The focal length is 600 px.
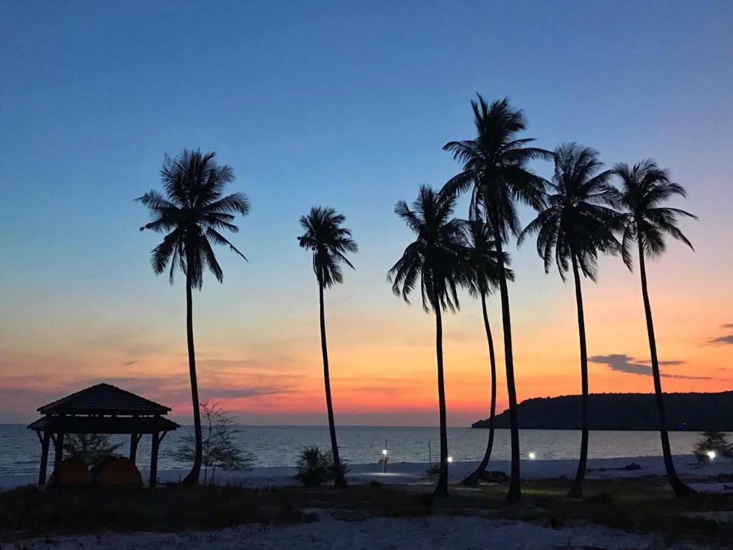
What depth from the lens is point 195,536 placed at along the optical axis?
1652cm

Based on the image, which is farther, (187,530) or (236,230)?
(236,230)

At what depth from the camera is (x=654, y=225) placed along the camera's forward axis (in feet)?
91.9

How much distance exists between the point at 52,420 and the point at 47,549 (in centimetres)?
1805

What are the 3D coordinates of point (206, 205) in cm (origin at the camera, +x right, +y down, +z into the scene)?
(-928, -405, 3459)

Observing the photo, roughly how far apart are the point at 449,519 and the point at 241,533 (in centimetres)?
692

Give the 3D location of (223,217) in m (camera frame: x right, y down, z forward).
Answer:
(-8.35, -3.33, 34.81)

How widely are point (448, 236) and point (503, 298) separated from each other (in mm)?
5599

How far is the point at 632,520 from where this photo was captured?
18734mm

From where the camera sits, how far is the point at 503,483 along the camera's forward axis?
124 ft

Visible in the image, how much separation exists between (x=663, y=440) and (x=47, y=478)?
4499 centimetres

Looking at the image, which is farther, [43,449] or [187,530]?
[43,449]

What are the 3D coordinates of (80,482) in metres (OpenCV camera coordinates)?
(-14.48, 10.49, 30.23)

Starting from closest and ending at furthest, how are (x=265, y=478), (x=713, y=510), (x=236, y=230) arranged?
(x=713, y=510) → (x=236, y=230) → (x=265, y=478)

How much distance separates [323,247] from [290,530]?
19900mm

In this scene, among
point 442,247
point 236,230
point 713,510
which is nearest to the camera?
point 713,510

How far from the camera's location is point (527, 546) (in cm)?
1522

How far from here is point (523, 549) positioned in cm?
1484

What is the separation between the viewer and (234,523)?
1891 cm

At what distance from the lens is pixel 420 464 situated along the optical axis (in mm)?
66250

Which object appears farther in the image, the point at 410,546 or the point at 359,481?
the point at 359,481

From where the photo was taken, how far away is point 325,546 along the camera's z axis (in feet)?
51.5

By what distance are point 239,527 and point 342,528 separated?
3206 millimetres
